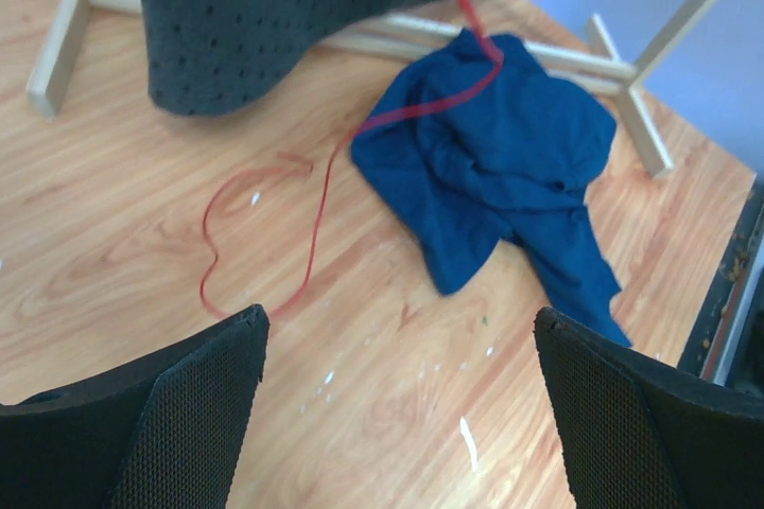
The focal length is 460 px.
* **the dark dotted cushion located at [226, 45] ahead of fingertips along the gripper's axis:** 21.7 cm
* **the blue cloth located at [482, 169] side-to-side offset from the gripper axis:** Right 6.8 cm
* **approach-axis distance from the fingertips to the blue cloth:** 24.5 cm
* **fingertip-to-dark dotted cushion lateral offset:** Left 11.9 cm
